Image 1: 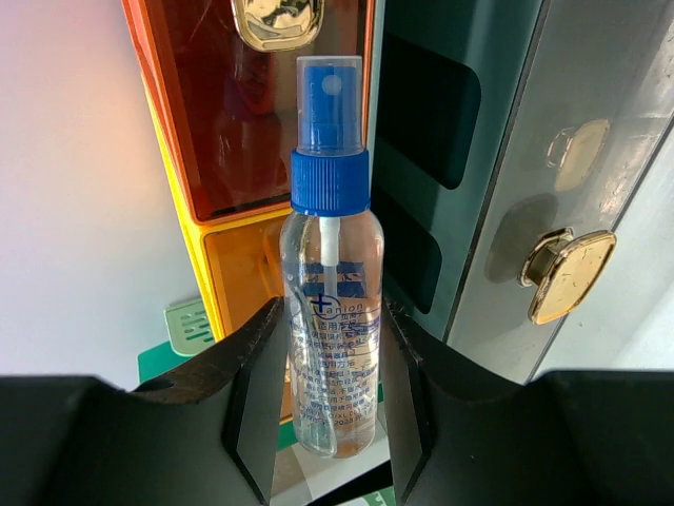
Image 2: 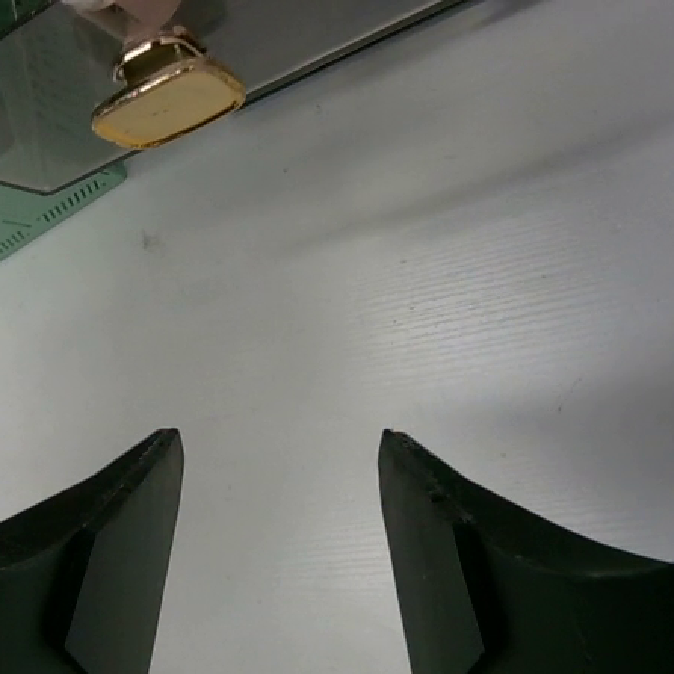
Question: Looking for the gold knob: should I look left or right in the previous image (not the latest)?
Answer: Right

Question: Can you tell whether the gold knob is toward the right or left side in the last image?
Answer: Left

